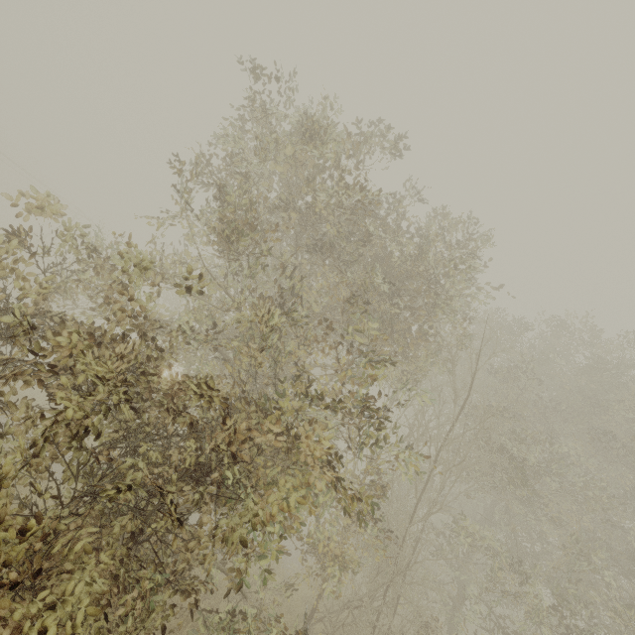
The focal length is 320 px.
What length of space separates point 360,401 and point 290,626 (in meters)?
11.4

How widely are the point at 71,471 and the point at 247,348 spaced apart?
234cm

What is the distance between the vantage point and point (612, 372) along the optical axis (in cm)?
1197

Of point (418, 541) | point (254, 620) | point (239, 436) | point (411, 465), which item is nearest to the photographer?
point (239, 436)

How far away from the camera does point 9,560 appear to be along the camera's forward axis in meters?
2.16

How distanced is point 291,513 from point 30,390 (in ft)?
62.1

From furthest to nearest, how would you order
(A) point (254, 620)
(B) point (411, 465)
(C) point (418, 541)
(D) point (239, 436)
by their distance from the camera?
(C) point (418, 541) → (A) point (254, 620) → (B) point (411, 465) → (D) point (239, 436)

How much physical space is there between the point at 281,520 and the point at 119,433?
7.54ft

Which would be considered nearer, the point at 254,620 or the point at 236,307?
the point at 236,307

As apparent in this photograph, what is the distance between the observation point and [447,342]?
8.13 m

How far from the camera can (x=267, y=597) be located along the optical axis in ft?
35.5

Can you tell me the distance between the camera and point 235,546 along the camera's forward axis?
11.0 feet

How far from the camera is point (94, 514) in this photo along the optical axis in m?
3.81

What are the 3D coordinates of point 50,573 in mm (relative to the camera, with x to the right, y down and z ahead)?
(-2499, 2397, 2967)

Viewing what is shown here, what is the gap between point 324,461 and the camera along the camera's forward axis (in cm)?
462

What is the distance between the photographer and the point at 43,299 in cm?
379

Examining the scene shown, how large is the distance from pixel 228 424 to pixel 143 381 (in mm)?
1629

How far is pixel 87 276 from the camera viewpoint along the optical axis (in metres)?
6.39

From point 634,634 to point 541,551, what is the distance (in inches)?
141

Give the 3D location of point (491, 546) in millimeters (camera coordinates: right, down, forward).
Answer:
(5681, 7462, 10359)

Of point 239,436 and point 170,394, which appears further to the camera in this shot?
point 170,394

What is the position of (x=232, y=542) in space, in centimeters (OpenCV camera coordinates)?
(-87, 230, 326)

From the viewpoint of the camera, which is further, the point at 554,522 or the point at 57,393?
the point at 554,522
